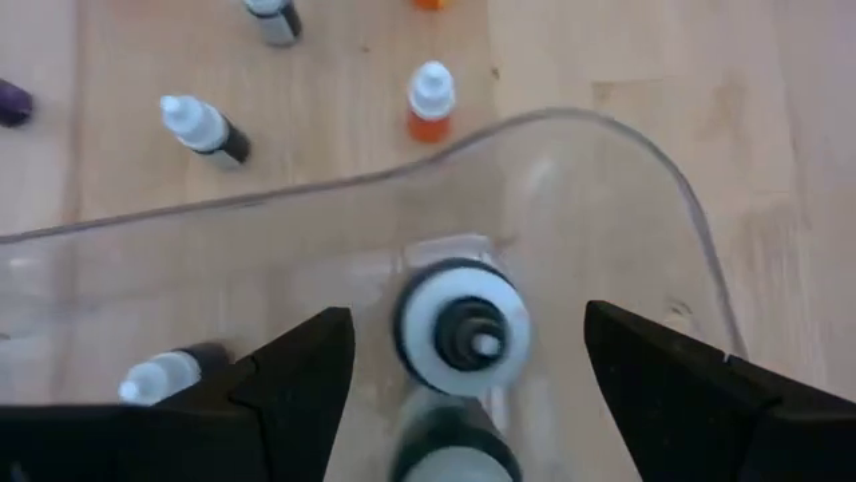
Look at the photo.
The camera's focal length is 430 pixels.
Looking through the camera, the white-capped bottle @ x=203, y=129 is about 15.6 cm away.
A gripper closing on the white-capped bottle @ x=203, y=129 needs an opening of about 1.7 cm.
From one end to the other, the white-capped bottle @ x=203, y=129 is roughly 4.1 cm.
